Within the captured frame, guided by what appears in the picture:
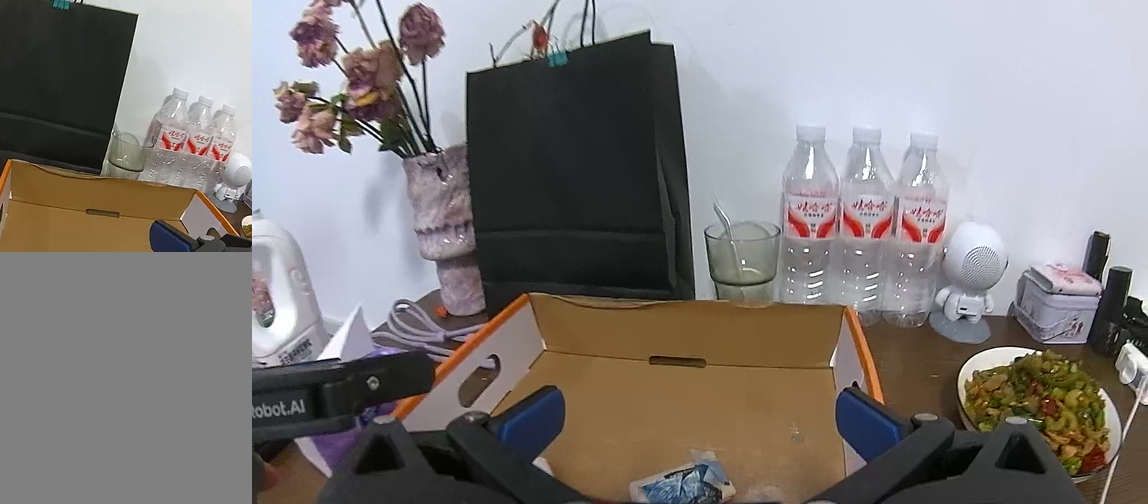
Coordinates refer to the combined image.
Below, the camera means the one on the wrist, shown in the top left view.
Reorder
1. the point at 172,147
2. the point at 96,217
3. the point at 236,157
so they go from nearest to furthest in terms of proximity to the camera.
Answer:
the point at 96,217 < the point at 172,147 < the point at 236,157

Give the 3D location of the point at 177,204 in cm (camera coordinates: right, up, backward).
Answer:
(9.7, -13.8, -46.1)

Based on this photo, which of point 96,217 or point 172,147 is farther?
point 172,147

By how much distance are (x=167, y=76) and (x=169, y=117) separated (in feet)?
0.295

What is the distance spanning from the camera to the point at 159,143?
0.531 meters

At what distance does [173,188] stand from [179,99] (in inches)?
7.24

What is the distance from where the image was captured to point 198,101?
55.6 centimetres

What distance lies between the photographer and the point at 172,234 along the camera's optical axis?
12.0 centimetres

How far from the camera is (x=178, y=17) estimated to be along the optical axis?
52.6cm

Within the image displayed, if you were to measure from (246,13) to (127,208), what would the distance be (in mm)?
519

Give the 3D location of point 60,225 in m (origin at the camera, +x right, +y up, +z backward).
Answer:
(-0.092, -0.147, -0.362)

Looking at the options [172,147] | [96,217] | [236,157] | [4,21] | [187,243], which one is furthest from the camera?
[236,157]

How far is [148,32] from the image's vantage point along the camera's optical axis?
0.522m

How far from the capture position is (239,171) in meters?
0.574

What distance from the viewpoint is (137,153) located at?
56.0 centimetres

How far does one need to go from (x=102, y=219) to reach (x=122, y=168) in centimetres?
13.0

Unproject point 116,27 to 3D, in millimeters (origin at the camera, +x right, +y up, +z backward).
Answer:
(-9, 154, -397)

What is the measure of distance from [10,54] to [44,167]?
18.4cm

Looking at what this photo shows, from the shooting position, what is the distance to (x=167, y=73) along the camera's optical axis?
554 mm

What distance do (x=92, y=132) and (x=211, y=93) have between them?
30.8 centimetres

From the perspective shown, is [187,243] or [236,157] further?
[236,157]

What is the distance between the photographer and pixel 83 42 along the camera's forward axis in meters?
0.398
